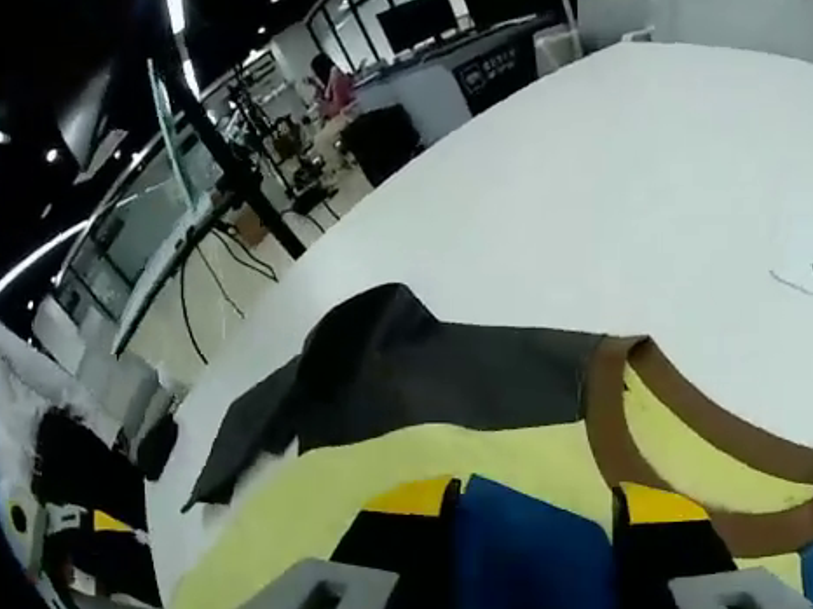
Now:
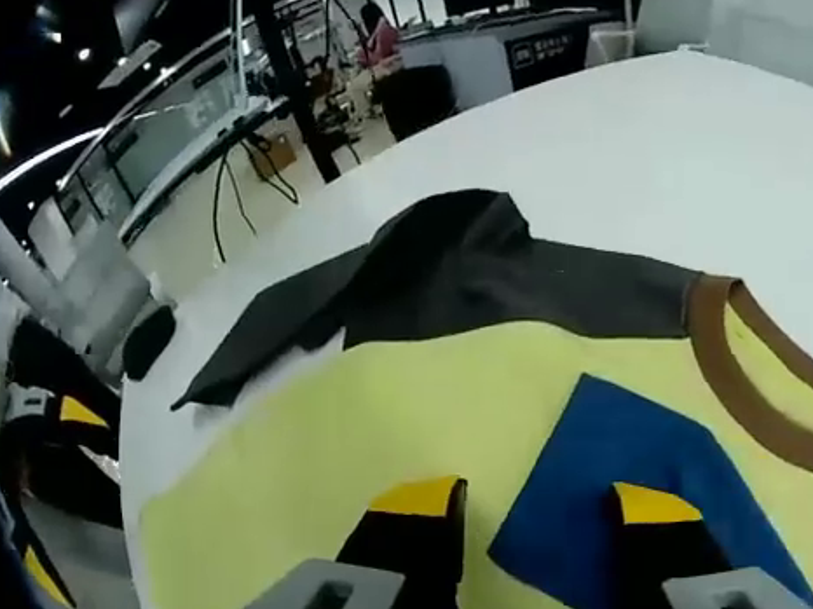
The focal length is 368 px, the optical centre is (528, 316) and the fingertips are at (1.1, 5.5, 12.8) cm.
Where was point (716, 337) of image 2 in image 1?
[613, 415]
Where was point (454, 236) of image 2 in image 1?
[363, 340]
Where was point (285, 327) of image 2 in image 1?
[253, 436]
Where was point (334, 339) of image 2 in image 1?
[291, 445]
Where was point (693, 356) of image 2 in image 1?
[587, 442]
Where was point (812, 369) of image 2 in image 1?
[731, 430]
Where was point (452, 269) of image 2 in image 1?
[369, 371]
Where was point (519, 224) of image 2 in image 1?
[422, 313]
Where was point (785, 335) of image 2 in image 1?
[700, 394]
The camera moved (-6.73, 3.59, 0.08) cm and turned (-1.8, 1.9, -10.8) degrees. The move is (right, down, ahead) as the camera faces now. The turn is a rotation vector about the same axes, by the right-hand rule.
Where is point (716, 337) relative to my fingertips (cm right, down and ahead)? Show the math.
Match in image 1: (613, 415)
Lens distortion: too large to triangulate
Depth by eye ≈ 16.5 cm
Right of the camera ≈ 9.2 cm
Down from the camera ≈ 1.0 cm
Offset = (right, down, depth) - fingertips = (9.2, 1.0, 16.5) - (1.1, 5.5, 12.8) = (8.1, -4.5, 3.7) cm
Is that point where the fingertips would close? no
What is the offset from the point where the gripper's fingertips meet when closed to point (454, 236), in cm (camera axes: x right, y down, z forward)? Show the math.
Match in image 1: (363, 340)
Lens distortion: too large to triangulate
Depth by eye ≈ 21.6 cm
Right of the camera ≈ -4.5 cm
Down from the camera ≈ -4.9 cm
Offset = (right, down, depth) - fingertips = (-4.5, -4.9, 21.6) - (1.1, 5.5, 12.8) = (-5.6, -10.4, 8.8) cm
Is that point where the fingertips would close? no
